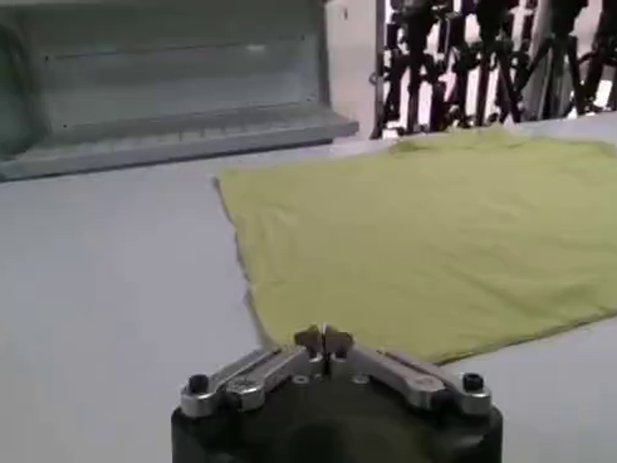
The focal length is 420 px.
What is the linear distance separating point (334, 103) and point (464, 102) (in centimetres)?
42.4

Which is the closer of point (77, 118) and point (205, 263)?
point (205, 263)

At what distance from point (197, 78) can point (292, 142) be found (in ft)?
1.492

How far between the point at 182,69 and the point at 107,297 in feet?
3.860

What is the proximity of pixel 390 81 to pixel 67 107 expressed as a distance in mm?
1028

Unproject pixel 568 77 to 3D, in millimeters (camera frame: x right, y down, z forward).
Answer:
(886, -524, 1432)

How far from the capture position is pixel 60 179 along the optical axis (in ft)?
1.941

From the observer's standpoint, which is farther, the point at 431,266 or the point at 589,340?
the point at 431,266

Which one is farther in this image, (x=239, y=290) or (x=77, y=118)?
(x=77, y=118)

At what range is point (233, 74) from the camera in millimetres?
1349

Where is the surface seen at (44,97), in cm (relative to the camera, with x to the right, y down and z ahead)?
(-80.4, -40.7, 123.6)

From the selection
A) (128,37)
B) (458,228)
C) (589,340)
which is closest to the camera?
(589,340)

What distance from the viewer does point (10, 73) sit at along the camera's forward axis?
1.129m

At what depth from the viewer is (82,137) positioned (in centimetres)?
115.8

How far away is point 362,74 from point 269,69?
328 millimetres

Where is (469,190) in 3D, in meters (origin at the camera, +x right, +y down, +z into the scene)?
(0.178, -0.045, 0.465)

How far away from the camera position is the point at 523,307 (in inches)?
10.74

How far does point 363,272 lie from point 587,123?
63.9 centimetres

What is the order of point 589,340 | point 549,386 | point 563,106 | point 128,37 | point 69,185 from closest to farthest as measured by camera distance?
1. point 549,386
2. point 589,340
3. point 69,185
4. point 128,37
5. point 563,106

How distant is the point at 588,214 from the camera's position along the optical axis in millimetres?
400

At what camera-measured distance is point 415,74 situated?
4.139 ft

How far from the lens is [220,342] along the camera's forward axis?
0.832ft

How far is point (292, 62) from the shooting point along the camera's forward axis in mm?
1381
